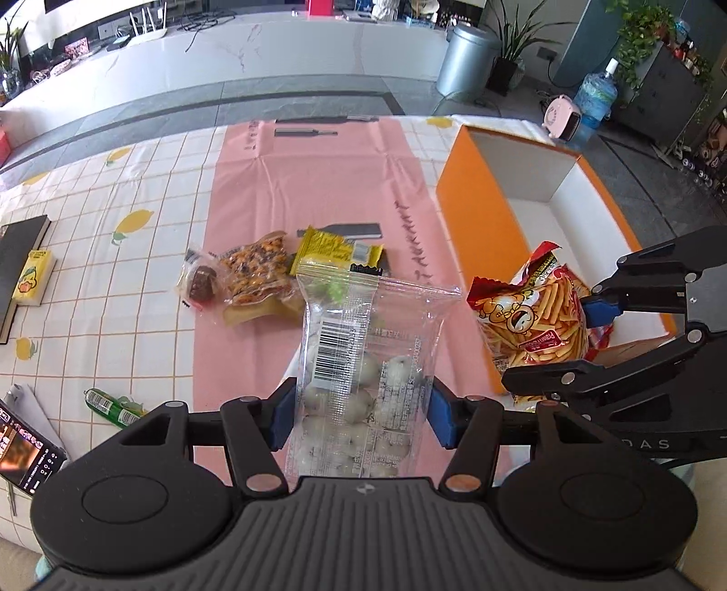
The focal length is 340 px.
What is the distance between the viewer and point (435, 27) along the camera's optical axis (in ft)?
4.224

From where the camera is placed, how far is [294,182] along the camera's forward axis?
0.421m

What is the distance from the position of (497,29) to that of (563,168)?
1.757 m

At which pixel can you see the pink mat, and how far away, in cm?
[318, 191], 41.8 cm

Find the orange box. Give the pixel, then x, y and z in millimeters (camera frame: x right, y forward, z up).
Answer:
(482, 237), at (124, 339, 71)

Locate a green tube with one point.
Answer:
(109, 407)

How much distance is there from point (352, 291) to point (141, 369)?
26.8cm

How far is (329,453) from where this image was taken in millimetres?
127

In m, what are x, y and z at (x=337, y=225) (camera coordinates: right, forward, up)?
(-0.033, 0.396, 0.094)

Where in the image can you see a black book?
(15, 272)

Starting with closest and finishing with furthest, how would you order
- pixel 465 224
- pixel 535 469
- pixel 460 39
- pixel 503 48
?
pixel 535 469, pixel 465 224, pixel 460 39, pixel 503 48

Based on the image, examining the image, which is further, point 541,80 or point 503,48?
point 541,80

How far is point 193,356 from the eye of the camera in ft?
0.968

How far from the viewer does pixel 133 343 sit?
28.8 centimetres

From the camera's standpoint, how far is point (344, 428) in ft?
0.420

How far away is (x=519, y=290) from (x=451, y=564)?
137 mm

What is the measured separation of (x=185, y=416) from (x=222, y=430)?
0.012 metres

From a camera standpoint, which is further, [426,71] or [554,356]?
[426,71]

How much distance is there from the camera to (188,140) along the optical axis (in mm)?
446

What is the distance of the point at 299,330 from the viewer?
12.79 inches

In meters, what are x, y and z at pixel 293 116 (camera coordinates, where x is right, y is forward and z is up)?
(-0.283, 1.181, 0.745)
